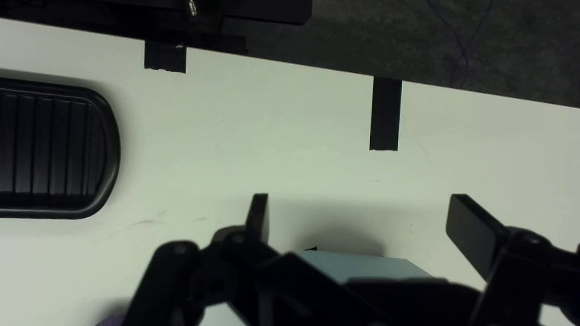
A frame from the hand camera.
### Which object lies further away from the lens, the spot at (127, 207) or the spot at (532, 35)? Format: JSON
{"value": "spot at (532, 35)"}

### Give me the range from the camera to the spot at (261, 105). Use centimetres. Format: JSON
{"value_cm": 46.2}

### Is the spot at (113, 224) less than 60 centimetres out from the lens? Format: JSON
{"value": true}

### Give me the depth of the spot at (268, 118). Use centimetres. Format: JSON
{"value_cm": 46.6}

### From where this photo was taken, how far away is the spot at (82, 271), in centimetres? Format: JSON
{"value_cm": 42.1}

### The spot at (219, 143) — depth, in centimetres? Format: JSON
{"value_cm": 45.2}

